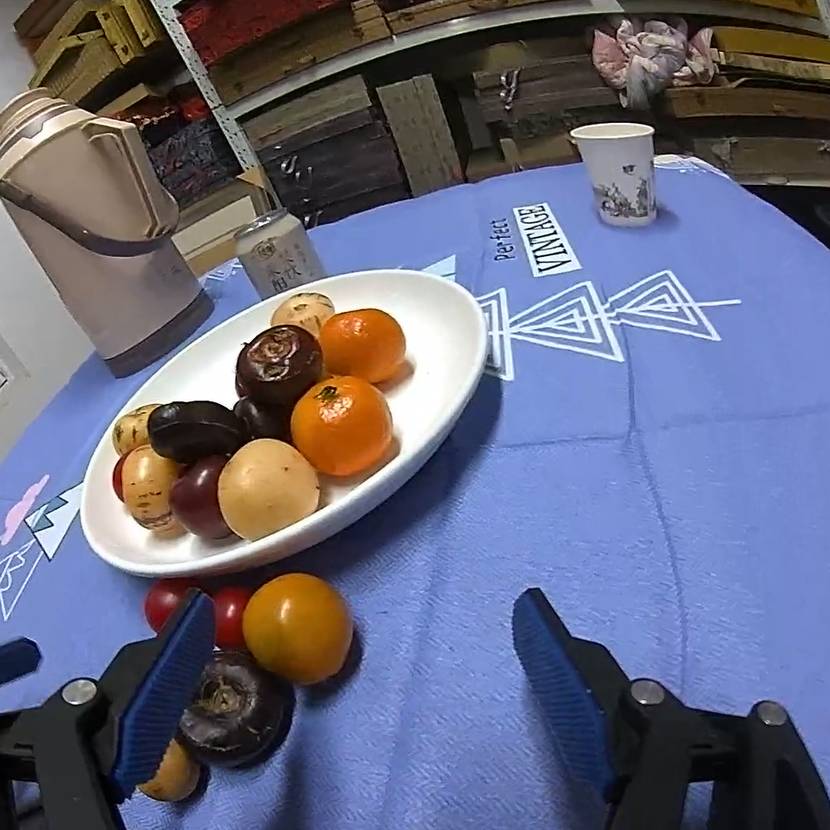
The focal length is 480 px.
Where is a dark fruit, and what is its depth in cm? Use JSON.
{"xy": [281, 364], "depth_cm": 20.9}
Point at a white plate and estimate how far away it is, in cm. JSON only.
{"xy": [436, 312], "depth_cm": 27.0}
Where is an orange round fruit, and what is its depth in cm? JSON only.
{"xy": [341, 421], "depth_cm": 19.6}
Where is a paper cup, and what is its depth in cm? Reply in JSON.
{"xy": [616, 151], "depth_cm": 26.4}
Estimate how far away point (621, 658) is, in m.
0.123
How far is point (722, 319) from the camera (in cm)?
20.0
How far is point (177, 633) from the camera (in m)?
0.094
